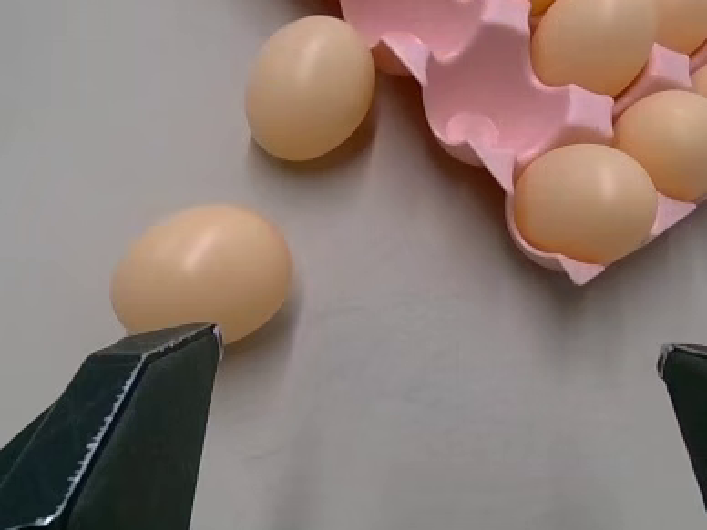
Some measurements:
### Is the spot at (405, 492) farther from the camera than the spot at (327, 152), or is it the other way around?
spot at (327, 152)

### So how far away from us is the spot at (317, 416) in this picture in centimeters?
19.5

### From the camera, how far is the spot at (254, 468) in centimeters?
18.5

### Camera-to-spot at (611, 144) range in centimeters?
23.4

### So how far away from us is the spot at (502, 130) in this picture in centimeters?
24.1

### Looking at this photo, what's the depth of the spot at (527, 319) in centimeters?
22.4

